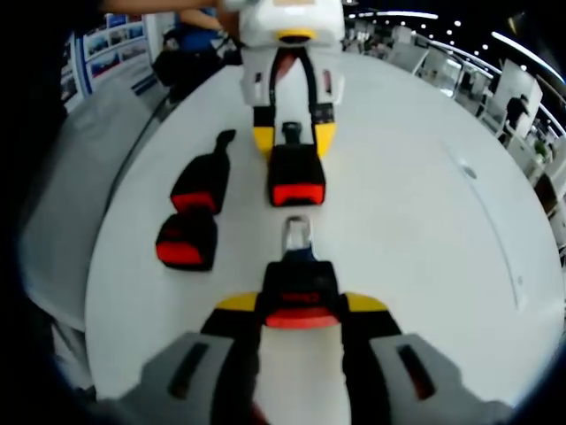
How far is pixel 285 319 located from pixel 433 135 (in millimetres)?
429

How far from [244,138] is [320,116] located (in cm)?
13.2

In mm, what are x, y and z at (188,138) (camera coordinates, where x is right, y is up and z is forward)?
(-174, 130, 265)

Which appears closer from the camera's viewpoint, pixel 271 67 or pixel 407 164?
pixel 271 67

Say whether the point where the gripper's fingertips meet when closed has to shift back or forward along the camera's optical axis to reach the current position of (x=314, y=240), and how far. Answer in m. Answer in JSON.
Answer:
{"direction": "forward", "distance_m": 0.036}

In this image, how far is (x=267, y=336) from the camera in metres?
0.116

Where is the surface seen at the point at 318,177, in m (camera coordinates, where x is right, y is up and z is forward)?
(0.024, 0.033, 0.160)

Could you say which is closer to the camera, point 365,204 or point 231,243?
point 231,243

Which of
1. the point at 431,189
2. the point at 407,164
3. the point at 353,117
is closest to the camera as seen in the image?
the point at 431,189

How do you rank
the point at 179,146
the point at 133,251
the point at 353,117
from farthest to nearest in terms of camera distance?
the point at 353,117
the point at 179,146
the point at 133,251

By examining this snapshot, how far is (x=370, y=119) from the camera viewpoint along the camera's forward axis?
29.3 cm

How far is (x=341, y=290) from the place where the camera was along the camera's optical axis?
13.5 cm

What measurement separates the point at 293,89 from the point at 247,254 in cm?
40.3

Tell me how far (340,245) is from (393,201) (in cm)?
8.7

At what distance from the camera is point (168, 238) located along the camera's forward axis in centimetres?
12.4

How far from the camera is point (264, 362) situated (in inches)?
4.10

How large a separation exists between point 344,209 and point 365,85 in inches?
19.67

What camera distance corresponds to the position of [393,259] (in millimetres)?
148

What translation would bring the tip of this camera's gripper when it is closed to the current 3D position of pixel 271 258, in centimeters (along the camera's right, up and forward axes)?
(-2.1, 2.6, 2.6)

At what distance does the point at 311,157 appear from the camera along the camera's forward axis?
17.7 centimetres

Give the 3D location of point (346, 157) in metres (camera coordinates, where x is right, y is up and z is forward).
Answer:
(0.071, 0.074, 0.225)

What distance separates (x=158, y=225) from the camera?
17.0 centimetres

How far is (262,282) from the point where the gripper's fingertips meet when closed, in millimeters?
32

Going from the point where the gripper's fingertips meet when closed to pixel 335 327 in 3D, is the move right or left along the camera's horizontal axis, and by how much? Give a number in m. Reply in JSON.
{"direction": "right", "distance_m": 0.029}

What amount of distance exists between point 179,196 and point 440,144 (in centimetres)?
44.2

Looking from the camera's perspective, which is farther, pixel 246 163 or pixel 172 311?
pixel 246 163

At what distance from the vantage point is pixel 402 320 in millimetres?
117
